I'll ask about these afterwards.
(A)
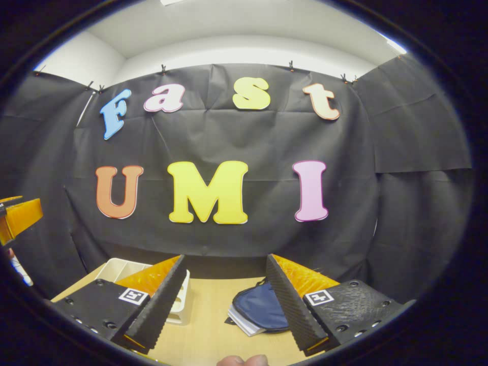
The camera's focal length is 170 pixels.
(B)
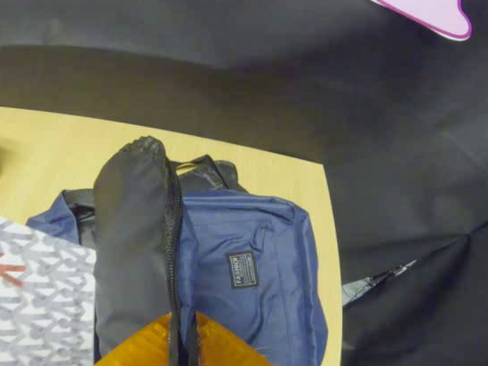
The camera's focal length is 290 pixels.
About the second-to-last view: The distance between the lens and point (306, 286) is 8.1 centimetres.
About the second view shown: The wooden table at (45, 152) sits 44.3 centimetres from the camera.
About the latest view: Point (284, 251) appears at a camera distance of 34.2 centimetres.
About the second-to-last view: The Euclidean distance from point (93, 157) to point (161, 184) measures 57.3 centimetres.
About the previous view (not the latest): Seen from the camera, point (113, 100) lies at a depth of 74.9 centimetres.
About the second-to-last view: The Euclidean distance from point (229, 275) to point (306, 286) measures 76.7 centimetres.
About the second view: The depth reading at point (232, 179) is 49.2 centimetres.
